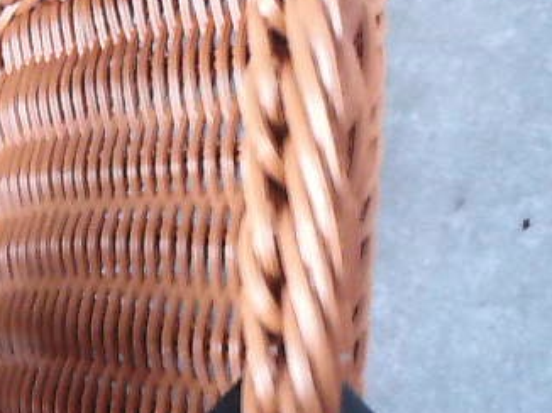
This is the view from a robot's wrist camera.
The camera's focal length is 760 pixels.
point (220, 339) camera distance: 17.1 centimeters
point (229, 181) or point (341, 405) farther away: point (229, 181)
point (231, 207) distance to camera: 17.7 centimeters
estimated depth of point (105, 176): 20.6 centimeters
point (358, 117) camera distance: 11.1 centimeters
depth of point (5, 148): 23.7 centimeters
